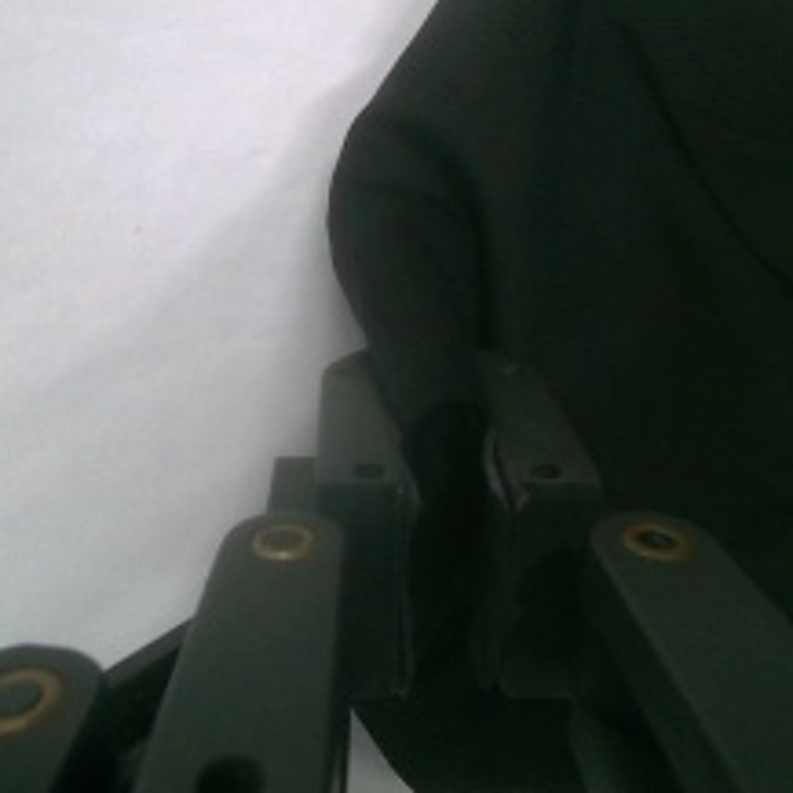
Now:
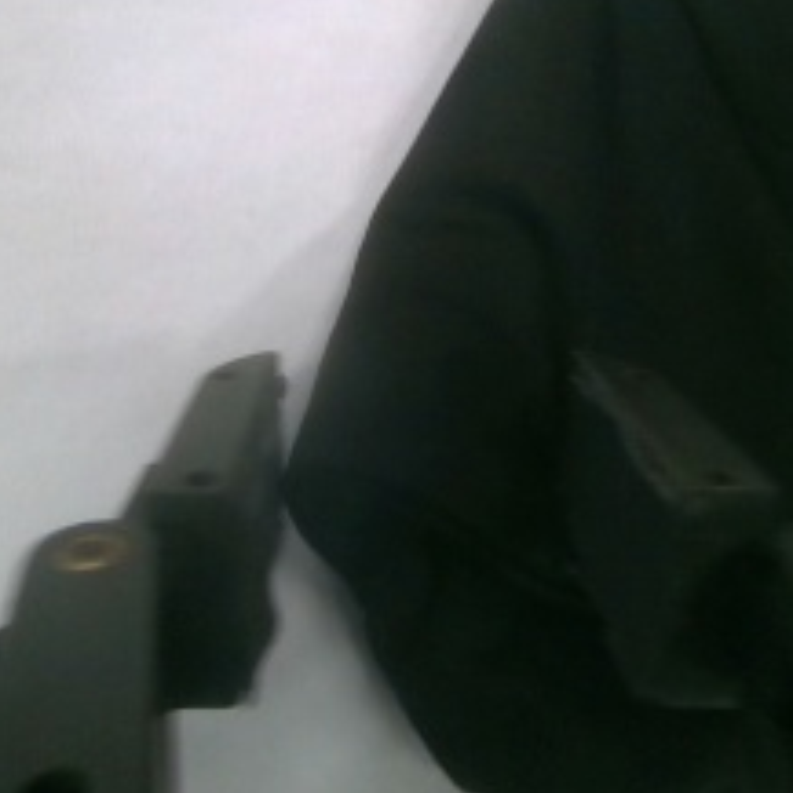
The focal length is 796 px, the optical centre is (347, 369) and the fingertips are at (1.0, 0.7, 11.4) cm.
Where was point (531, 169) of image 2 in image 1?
[481, 147]
